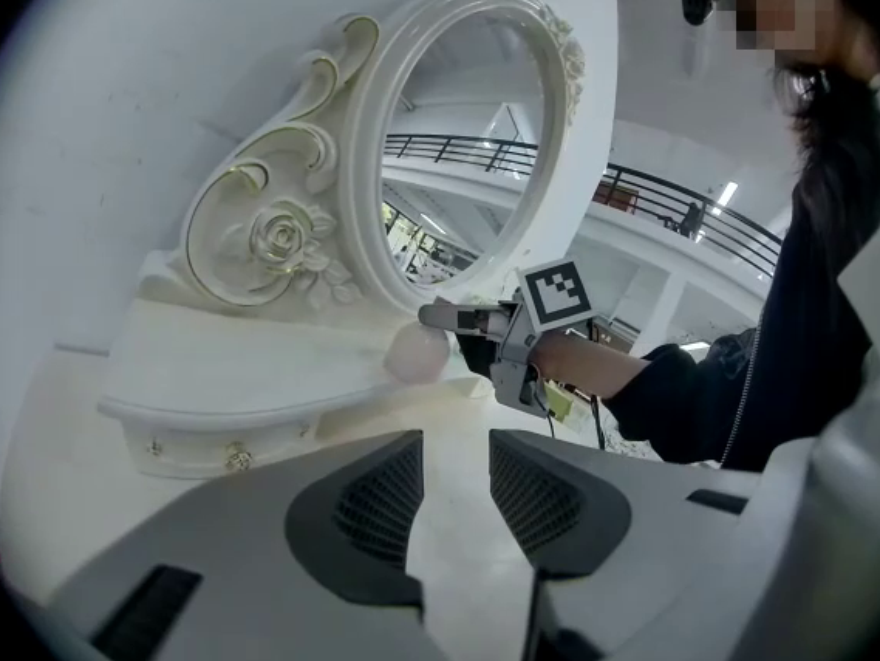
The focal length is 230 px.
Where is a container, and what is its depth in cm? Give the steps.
Location: (415, 358)
Edges: (392, 341), (444, 367)
Size in pixels = sqrt((444 - 392)^2 + (367 - 341)^2) = 58 px
Physical size ≈ 7.2 cm
Distance = focal length * physical size / size in pixels = 230 * 7.2 / 58 = 28.6 cm
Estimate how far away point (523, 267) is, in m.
0.66
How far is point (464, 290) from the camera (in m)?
0.49
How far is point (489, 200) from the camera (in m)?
3.45
